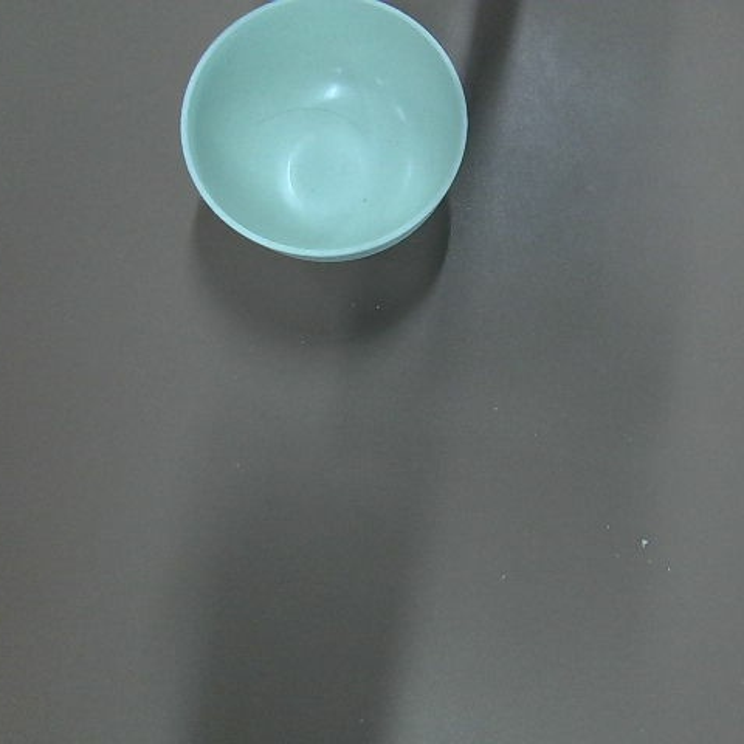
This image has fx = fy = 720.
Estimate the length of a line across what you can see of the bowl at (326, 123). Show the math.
Actual span: about 13.4 cm
Opposite edges: (182, 130), (465, 130)
Apparent span = 465 - 182 = 283 px
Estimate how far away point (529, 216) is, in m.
0.39
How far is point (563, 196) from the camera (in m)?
0.39
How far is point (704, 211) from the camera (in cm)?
39.3
